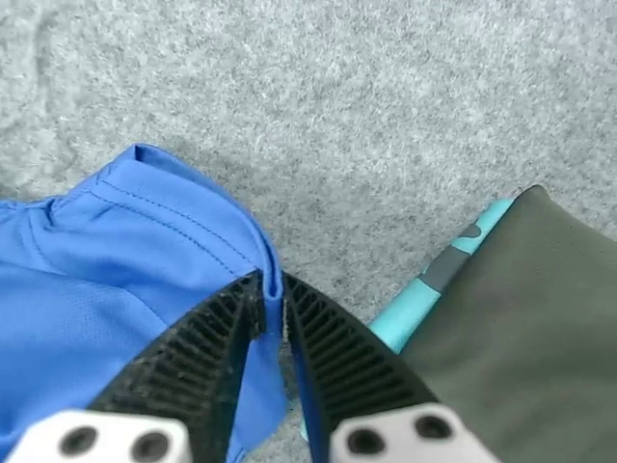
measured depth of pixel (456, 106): 18.8 centimeters
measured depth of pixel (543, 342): 16.2 centimeters
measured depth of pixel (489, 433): 15.2 centimeters
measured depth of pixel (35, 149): 17.8 centimeters
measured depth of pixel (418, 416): 7.9 centimeters
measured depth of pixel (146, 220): 16.3 centimeters
